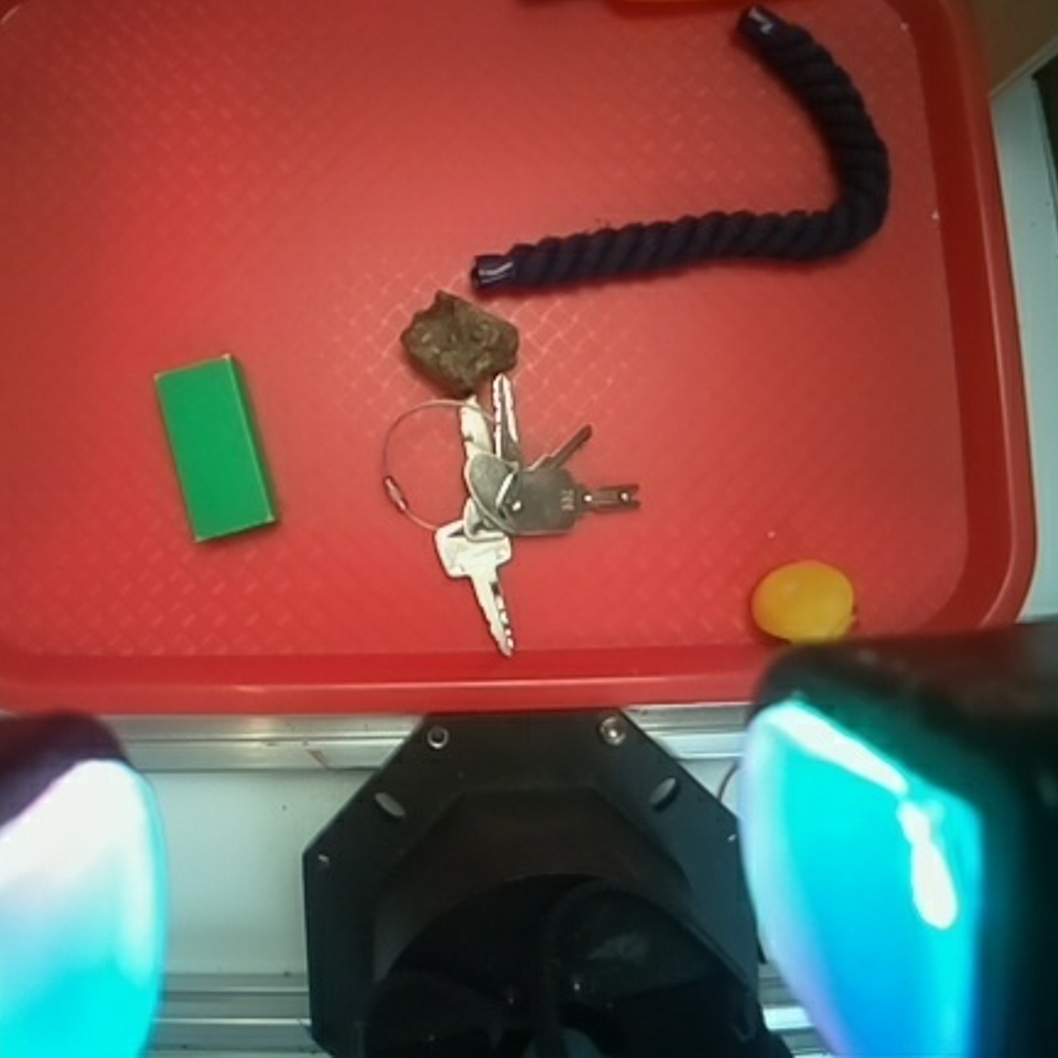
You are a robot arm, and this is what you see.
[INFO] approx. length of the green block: 6.6 cm.
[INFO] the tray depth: 31.3 cm.
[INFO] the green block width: 3.3 cm.
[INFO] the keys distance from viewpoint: 30.0 cm.
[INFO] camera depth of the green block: 29.7 cm.
